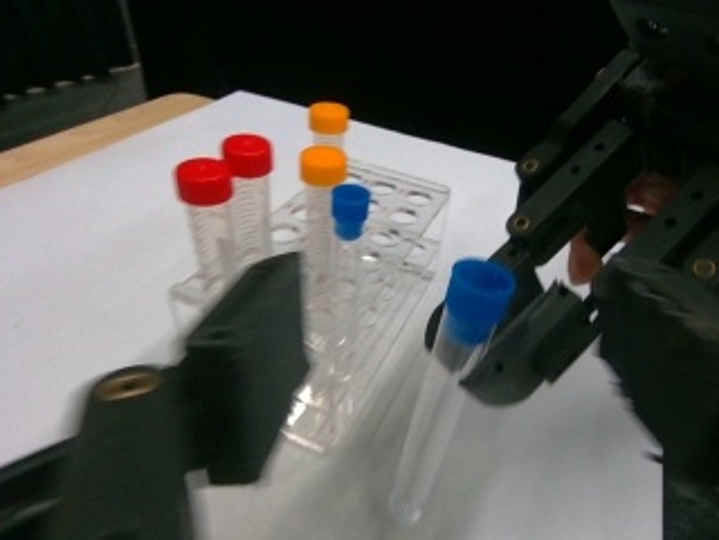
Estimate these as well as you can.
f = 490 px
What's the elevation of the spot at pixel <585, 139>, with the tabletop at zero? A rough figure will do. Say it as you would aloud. sixteen centimetres
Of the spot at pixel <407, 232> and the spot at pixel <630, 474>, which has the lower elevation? the spot at pixel <630, 474>
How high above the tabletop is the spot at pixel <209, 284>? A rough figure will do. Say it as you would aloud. seven centimetres
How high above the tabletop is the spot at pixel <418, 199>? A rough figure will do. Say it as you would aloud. seven centimetres
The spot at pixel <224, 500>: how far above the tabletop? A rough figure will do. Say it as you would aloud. zero centimetres
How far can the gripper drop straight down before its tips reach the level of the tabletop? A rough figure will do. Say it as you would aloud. fourteen centimetres
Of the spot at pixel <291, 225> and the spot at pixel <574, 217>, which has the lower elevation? the spot at pixel <291, 225>
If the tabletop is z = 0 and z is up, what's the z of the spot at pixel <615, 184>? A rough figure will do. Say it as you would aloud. fifteen centimetres
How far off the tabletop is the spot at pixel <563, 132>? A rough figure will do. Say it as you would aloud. sixteen centimetres
